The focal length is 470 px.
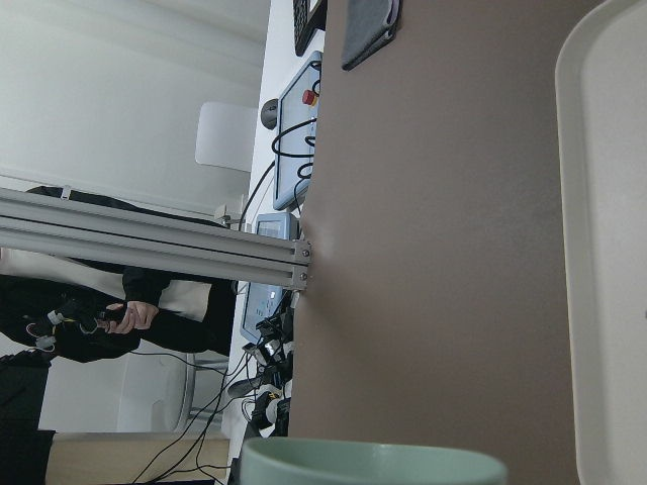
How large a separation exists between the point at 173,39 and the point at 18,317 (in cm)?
169.3

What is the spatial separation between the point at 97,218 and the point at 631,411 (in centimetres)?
52.7

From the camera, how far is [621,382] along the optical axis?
0.844ft

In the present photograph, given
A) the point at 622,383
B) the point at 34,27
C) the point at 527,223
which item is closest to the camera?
the point at 622,383

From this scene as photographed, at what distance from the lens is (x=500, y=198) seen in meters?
0.360

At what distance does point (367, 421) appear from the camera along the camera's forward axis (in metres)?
0.471

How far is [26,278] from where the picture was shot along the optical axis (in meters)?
1.378

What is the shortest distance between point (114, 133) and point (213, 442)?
184.8 centimetres

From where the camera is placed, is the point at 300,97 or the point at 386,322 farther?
the point at 300,97

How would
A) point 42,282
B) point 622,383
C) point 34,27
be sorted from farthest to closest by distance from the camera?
1. point 34,27
2. point 42,282
3. point 622,383

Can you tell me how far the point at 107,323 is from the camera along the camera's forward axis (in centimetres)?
126.4

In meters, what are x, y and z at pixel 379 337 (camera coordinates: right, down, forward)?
(0.056, 0.094, 0.475)

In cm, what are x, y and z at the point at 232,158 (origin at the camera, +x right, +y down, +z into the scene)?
(-42.6, -40.4, 217.6)

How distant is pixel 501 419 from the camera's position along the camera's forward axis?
326mm

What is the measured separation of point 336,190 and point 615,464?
436 mm

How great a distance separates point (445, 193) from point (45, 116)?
96.32 inches

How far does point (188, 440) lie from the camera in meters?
1.124

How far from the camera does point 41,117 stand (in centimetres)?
228.0

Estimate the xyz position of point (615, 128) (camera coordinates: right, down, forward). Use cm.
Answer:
(17.6, -7.1, 28.4)

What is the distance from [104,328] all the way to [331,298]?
0.985 metres

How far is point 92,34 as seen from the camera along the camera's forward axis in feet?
7.979

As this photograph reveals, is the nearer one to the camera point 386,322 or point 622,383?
point 622,383

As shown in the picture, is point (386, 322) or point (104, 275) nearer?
point (386, 322)
